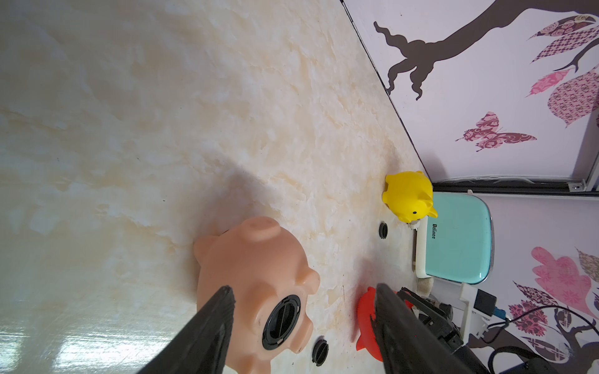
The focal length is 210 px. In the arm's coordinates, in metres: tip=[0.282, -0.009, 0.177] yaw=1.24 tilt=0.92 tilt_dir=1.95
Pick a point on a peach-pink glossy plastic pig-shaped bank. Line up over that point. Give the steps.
Peach-pink glossy plastic pig-shaped bank: pixel (254, 259)
Where the gripper would land: (186, 241)
Offset right in the picture ~ 0.025 m
Offset up in the picture ~ -0.004 m
Picture right, in the arm's axes = (cos(yaw), sin(yaw)) = (cos(1.24), sin(1.24)) = (0.325, 0.946)
Picture up, in the arm's axes = (-sin(yaw), cos(yaw)) = (-0.946, 0.325)
Move = offset right * picture right + offset up * picture up = 0.025 * (0.325, 0.946) + (-0.004) * (-0.946, 0.325) = (0.012, 0.022) m
Goal = tip + move = (0.282, -0.009) + (0.012, 0.022) = (0.294, 0.013) m
Length of the move = sqrt(0.012**2 + 0.022**2) = 0.025 m
Already lined up (within 0.02 m)? 0.025 >= 0.02, so no
